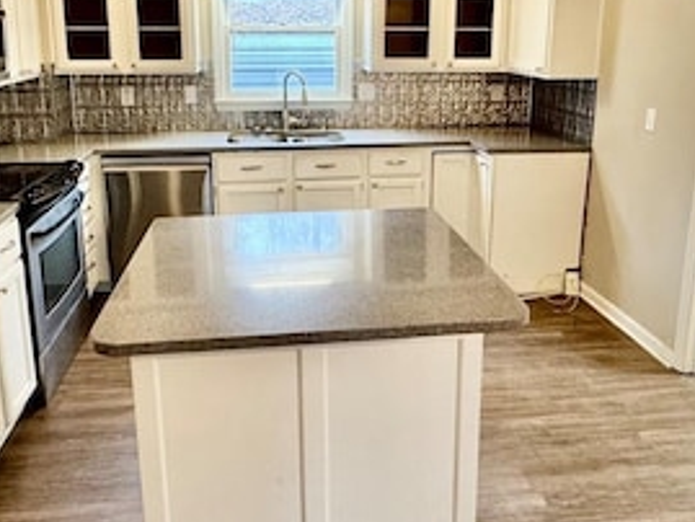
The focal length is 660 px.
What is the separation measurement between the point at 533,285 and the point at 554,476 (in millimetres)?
1773

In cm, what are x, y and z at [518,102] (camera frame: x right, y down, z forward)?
(122, -117, 462)

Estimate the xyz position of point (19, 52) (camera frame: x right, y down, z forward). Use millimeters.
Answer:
(-1760, -1135, 3434)

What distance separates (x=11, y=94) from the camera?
13.2ft

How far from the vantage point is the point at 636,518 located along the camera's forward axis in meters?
2.35

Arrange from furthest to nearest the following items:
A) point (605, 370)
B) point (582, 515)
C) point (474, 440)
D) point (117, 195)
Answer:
point (117, 195) → point (605, 370) → point (582, 515) → point (474, 440)

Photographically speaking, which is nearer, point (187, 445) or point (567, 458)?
point (187, 445)

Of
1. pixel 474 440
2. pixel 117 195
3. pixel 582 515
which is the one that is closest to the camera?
pixel 474 440

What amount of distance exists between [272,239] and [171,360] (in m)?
0.61

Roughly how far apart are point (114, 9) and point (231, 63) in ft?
2.67

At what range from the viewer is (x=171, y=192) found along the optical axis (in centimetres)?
393

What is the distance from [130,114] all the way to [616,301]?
3.23m

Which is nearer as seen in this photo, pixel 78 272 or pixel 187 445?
pixel 187 445

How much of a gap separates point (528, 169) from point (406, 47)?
3.67 ft

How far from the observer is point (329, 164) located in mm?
3972

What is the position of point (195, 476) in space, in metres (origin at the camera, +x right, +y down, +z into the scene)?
(-0.41, 0.56, 1.90)

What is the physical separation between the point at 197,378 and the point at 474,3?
3.30m

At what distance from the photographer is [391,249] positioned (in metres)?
2.13

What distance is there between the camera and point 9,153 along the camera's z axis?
3.67 meters

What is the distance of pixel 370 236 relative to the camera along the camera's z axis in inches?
88.7

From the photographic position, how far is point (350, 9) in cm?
427

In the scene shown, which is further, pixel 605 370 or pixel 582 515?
pixel 605 370

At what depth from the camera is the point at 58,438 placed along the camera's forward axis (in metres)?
2.77
